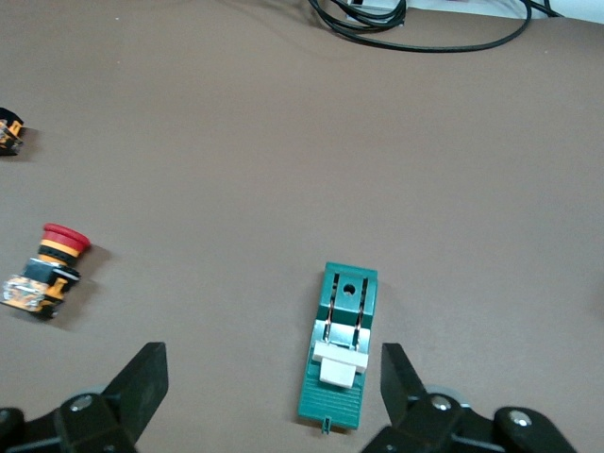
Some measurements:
**how much further is the surface at (202,40) than the surface at (193,135) from the cam**
about 72mm

**Report the point-to-point distance between the surface at (228,395) and the surface at (193,135).**
about 269mm

**Which is farther away in this picture, the surface at (228,395) or the surface at (386,75)?**
the surface at (386,75)

